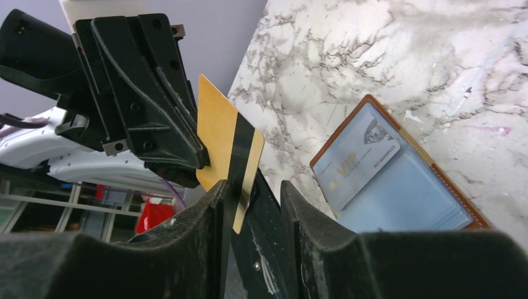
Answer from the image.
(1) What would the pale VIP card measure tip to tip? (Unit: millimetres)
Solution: 90
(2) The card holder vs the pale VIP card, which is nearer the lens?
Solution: card holder
